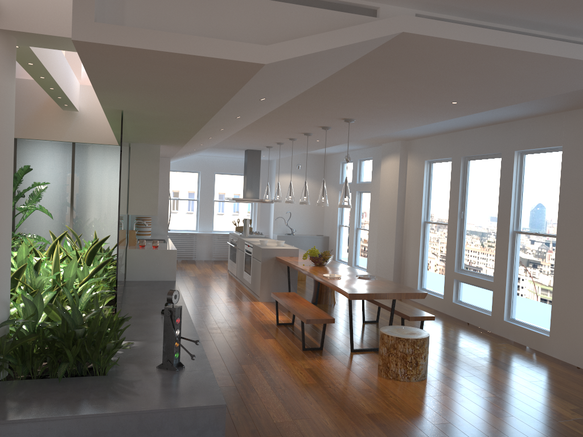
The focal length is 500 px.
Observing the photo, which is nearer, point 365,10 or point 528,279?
point 365,10

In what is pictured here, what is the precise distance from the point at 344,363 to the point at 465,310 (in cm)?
282

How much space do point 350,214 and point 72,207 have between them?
582 cm

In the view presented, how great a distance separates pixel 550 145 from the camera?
5.72 meters

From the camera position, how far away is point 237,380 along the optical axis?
4426mm

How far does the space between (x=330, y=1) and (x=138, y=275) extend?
526cm

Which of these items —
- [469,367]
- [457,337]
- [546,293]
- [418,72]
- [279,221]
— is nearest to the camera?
[418,72]

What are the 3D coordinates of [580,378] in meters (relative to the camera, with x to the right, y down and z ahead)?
(2.81, 1.56, 4.92)

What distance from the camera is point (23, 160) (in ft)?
23.3

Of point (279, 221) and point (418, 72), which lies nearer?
point (418, 72)

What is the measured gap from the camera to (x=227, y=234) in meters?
12.5

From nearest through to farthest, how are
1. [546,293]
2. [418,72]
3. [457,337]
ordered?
[418,72] < [546,293] < [457,337]

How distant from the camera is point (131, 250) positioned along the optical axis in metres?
6.96

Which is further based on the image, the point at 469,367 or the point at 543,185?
the point at 543,185

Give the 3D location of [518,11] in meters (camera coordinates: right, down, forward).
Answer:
(1.25, -1.14, 2.78)

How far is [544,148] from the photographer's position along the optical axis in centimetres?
588

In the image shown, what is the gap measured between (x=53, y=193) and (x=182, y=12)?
18.4ft

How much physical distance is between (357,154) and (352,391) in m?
7.15

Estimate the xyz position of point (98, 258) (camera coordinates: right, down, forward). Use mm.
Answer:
(-2269, 466, 5944)

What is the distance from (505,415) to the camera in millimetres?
3945

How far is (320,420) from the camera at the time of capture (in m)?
3.71

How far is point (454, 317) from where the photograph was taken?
24.1 feet

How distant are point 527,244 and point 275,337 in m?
3.23
